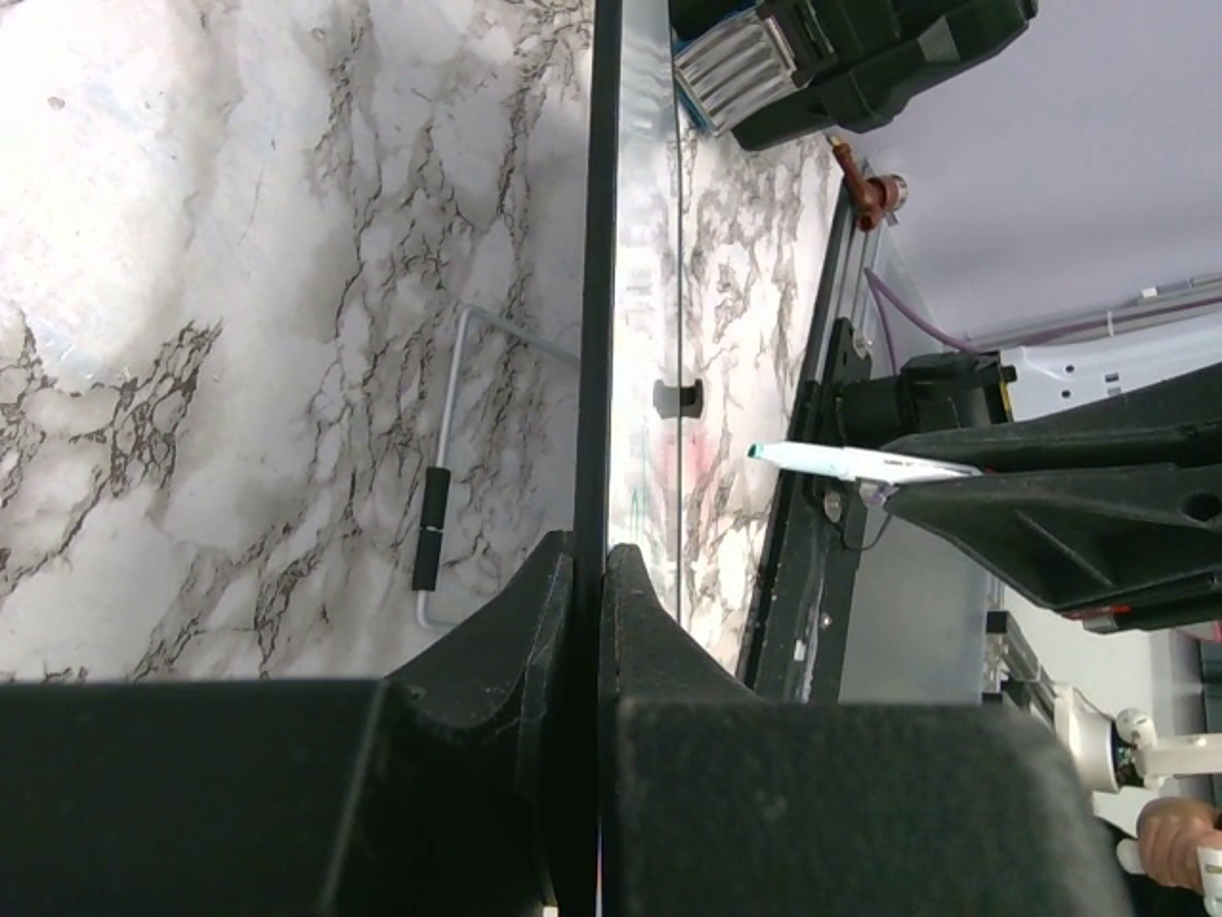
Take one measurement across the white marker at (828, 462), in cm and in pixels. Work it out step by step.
True size ≈ 6.9 cm
Edge pixels: (748, 454), (969, 476)
Size in pixels = √((969 - 748)² + (476 - 454)²) = 222 px
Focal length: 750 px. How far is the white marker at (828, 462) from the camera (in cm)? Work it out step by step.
Distance = focal length · true size / size in pixels = 750 · 6.9 / 222 = 23.3 cm
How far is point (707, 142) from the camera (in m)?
0.56
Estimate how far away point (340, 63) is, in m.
0.32
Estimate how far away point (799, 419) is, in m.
0.62
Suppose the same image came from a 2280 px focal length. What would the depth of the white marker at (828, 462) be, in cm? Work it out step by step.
Distance = focal length · true size / size in pixels = 2280 · 6.9 / 222 = 70.9 cm
